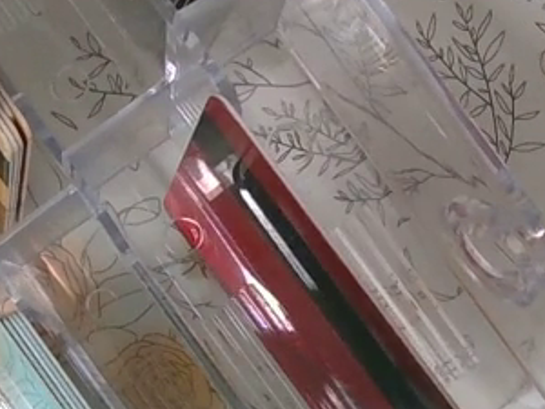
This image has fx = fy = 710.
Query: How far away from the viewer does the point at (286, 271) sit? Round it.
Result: 0.10 m
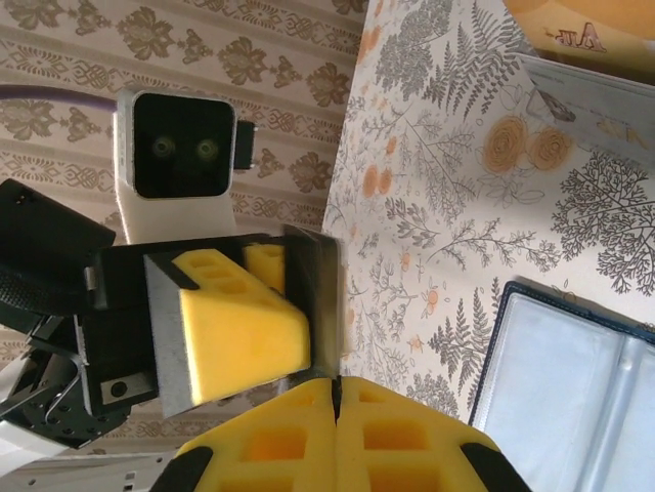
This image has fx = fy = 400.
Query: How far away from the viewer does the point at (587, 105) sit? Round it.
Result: 0.17 m
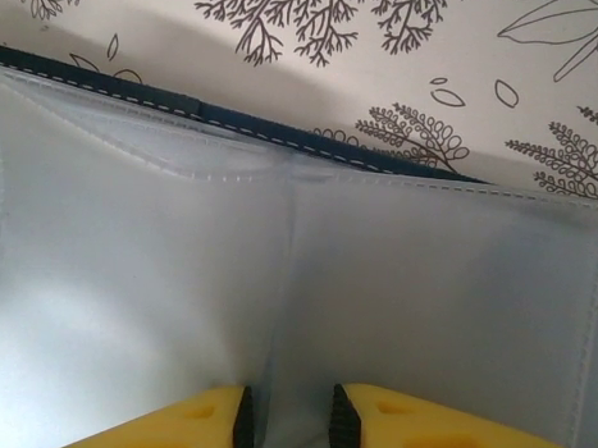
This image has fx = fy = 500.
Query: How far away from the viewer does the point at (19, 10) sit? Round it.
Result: 0.10 m
